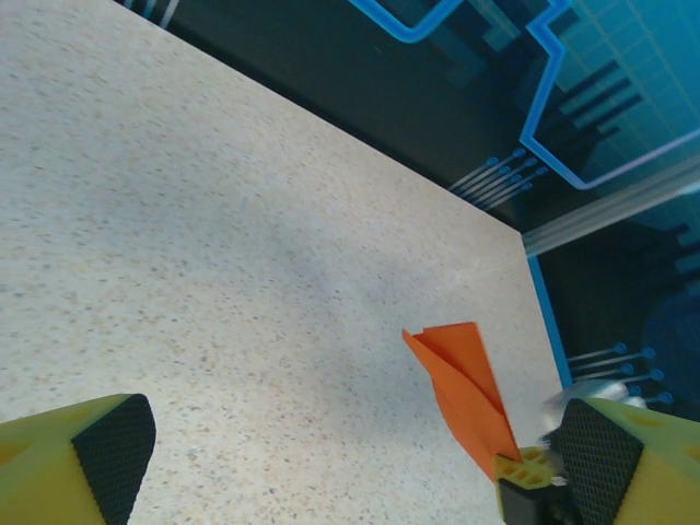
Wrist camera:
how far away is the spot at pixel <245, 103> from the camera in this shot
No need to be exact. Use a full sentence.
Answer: Along the camera's viewing axis, the spot at pixel <245, 103> is 0.50m out.
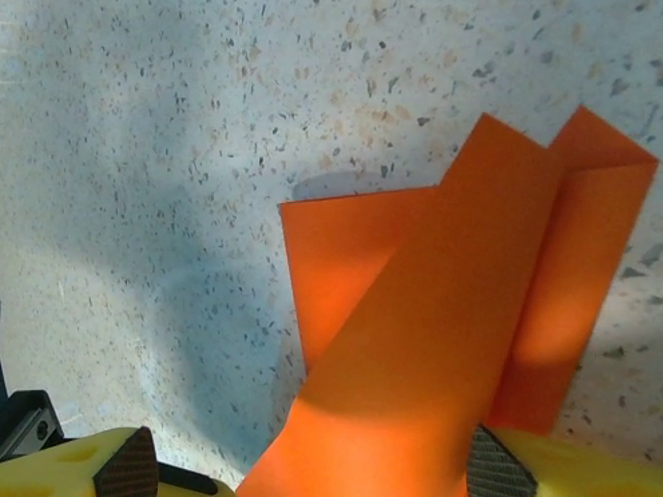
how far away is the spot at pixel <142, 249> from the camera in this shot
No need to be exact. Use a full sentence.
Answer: Along the camera's viewing axis, the spot at pixel <142, 249> is 0.21m out.
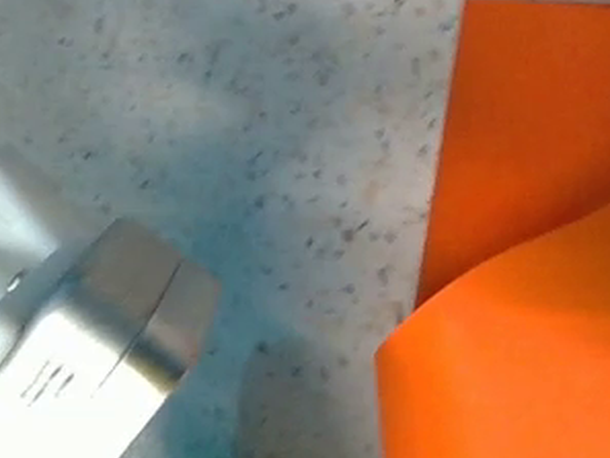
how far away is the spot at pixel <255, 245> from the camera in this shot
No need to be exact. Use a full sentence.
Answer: Along the camera's viewing axis, the spot at pixel <255, 245> is 0.20m out.
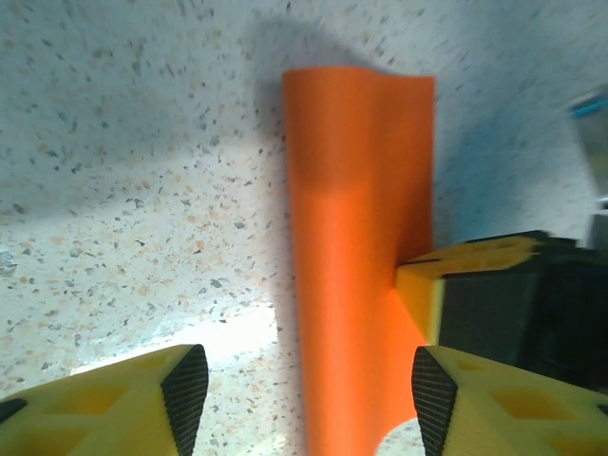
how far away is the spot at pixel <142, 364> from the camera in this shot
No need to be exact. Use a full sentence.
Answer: Along the camera's viewing axis, the spot at pixel <142, 364> is 0.08m out.
